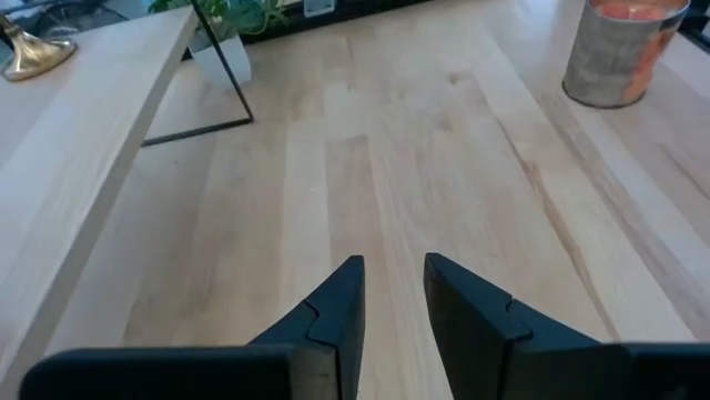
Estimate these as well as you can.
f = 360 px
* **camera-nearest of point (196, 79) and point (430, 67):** point (430, 67)
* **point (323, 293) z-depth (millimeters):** 78
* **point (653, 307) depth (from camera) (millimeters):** 246
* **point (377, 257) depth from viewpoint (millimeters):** 312
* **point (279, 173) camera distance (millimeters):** 399
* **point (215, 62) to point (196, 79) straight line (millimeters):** 104
